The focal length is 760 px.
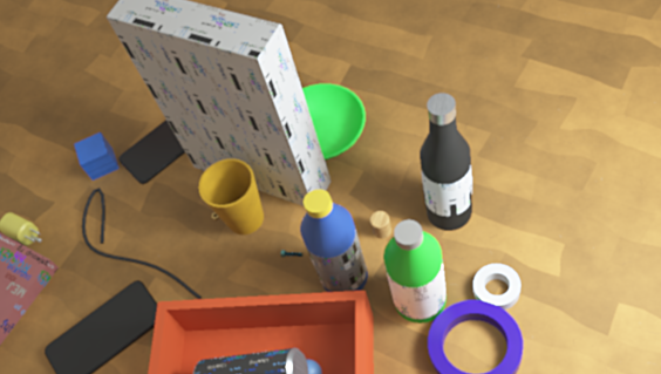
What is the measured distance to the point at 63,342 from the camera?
39.58 inches

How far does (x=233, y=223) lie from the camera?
3.344 ft

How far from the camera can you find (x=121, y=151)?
1.176m

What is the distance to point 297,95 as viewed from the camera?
0.902 m

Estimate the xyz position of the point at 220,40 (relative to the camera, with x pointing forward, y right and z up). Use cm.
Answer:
(82.1, -11.8, 15.7)

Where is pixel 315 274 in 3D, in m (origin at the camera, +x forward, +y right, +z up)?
(1.004, -0.019, -0.117)

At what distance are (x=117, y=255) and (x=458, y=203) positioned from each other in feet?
1.595

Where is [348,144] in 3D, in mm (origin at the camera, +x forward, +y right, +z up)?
(1088, 26, 60)

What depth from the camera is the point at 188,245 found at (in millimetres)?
1063

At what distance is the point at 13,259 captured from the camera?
3.519ft

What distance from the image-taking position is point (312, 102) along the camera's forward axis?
1.142 meters

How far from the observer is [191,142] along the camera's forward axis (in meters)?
1.061

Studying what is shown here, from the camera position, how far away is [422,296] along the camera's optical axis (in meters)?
0.875
